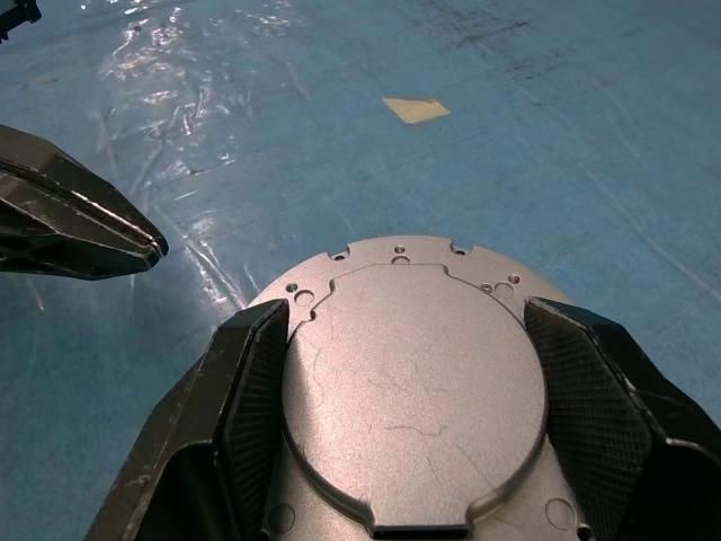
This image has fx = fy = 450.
In the actual world, the flat silver lid located at [411, 384] is how far from point [508, 377] in centimeters? No need to be exact.
2 centimeters
So how far away from us is point [508, 377] in this picture in centimeters? No need to be exact.
9 centimeters
What's the distance from my viewpoint to point [110, 218] in centimeters? No need to be exact.
10 centimeters
